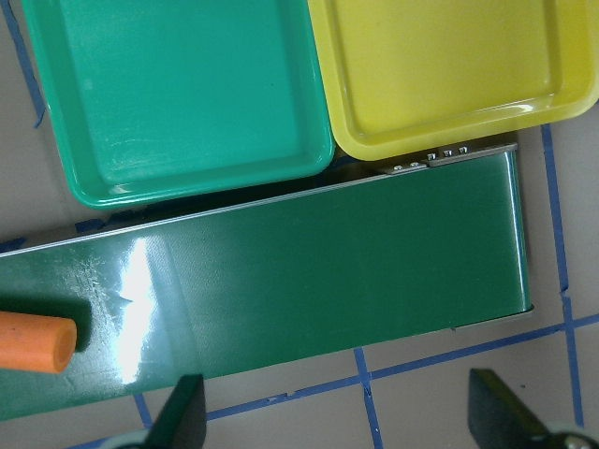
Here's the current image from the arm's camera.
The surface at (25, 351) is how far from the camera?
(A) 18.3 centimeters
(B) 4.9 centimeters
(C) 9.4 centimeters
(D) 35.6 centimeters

(D)

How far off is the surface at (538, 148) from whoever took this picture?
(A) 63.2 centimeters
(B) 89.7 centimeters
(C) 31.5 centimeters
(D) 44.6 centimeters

(D)

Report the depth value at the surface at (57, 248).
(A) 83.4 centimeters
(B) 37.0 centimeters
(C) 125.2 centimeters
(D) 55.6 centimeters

(B)

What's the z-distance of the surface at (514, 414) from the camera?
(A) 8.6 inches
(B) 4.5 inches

(B)

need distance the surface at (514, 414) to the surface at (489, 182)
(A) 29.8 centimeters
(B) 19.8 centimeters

(A)

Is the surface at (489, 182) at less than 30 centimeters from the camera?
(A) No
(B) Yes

(A)

